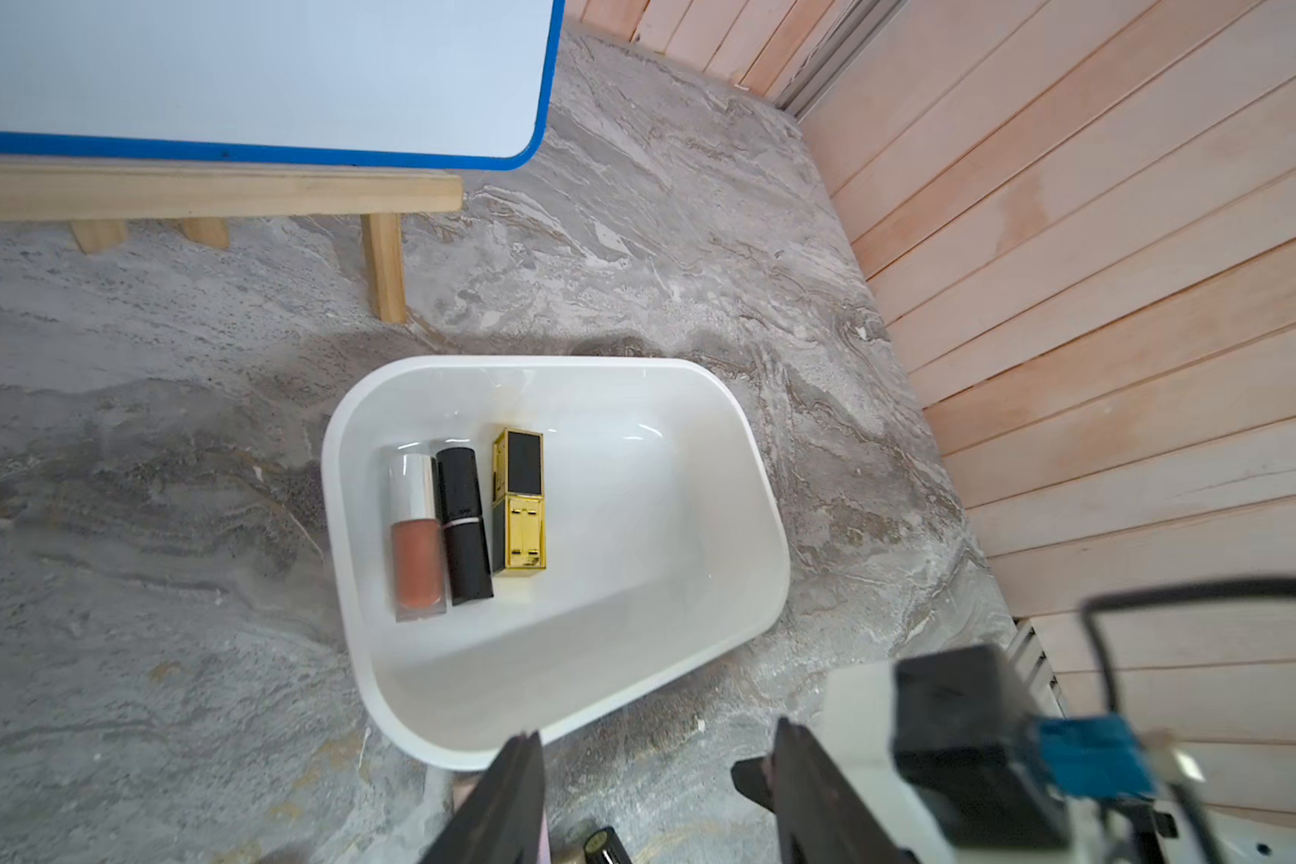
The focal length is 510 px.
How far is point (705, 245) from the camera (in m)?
0.48
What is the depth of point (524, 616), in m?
0.28
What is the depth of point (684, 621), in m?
0.33
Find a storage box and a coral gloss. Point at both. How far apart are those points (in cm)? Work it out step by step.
Storage box: pixel (637, 563), depth ≈ 32.5 cm
Coral gloss: pixel (416, 541), depth ≈ 23.7 cm
Difference across the image ≈ 10.3 cm
Depth difference = 32.5 − 23.7 = 8.8 cm
Distance = √(difference across the image² + depth difference²) = √(10.3² + 8.8²) = 13.5 cm
